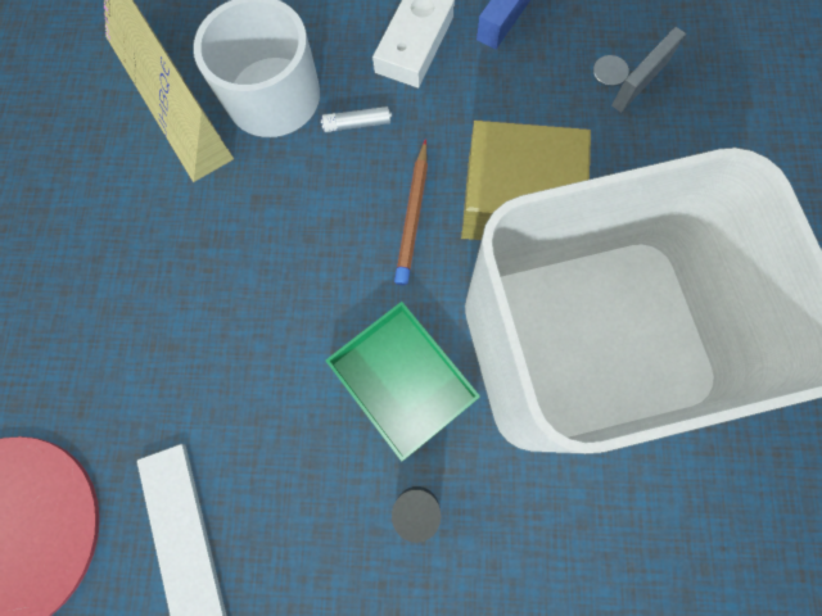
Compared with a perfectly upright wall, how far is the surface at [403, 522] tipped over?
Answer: Approx. 90 degrees
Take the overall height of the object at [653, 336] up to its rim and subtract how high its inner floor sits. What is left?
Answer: Approx. 102 millimeters
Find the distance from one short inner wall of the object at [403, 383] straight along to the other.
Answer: Approx. 66 millimeters
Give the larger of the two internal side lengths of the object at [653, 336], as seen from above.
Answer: Approx. 123 millimeters
